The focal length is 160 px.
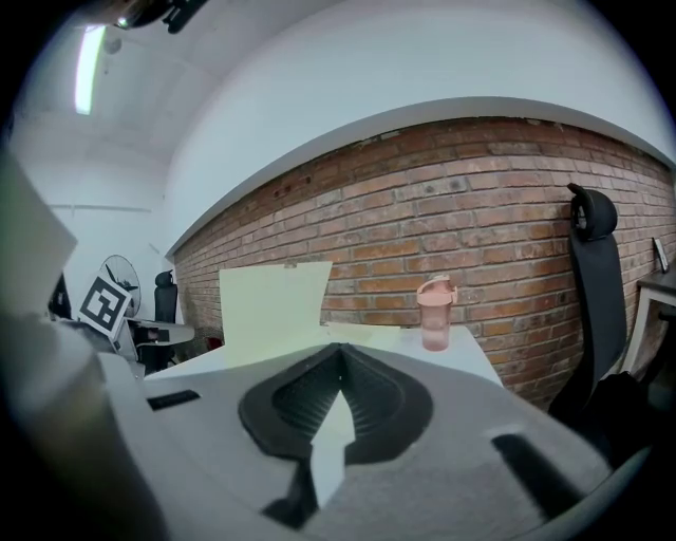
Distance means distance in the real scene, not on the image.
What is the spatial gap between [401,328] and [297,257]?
0.498 m

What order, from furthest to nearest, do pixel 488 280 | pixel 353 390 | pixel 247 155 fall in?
pixel 247 155 → pixel 488 280 → pixel 353 390

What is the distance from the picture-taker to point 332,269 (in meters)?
0.602

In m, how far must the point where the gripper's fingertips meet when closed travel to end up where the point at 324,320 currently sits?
0.553

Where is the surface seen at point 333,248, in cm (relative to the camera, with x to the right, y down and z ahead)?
(-3.1, -6.4, 59.5)

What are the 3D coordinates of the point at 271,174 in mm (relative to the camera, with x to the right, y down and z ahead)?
(-307, -401, 612)

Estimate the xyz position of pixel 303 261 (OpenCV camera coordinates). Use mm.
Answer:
(-159, -18, 656)

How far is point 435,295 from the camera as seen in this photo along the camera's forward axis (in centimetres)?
33.4

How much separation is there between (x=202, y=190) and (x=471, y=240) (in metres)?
1.480

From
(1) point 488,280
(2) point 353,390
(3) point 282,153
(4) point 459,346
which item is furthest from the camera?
(3) point 282,153

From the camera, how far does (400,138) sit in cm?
45.5

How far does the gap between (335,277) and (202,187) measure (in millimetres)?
1129

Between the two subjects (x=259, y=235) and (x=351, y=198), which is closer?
(x=351, y=198)

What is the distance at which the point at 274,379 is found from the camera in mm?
59

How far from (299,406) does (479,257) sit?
557mm

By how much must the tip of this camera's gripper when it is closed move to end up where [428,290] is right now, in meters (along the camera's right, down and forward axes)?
(0.216, 0.006, 0.247)

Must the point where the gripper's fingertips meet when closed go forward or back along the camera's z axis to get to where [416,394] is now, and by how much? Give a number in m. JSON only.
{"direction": "back", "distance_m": 0.058}

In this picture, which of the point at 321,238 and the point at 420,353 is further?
the point at 321,238

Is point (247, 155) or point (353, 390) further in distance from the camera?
point (247, 155)

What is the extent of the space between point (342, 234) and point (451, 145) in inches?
19.55

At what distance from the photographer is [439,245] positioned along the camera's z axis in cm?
44.2

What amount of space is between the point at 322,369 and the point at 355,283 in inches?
19.21

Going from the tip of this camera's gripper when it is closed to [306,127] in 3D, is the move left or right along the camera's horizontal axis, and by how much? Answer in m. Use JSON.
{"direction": "left", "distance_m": 0.116}

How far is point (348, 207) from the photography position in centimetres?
56.1

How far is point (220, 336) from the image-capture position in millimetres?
931

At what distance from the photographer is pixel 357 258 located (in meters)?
0.558

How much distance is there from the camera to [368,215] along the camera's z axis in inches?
20.95
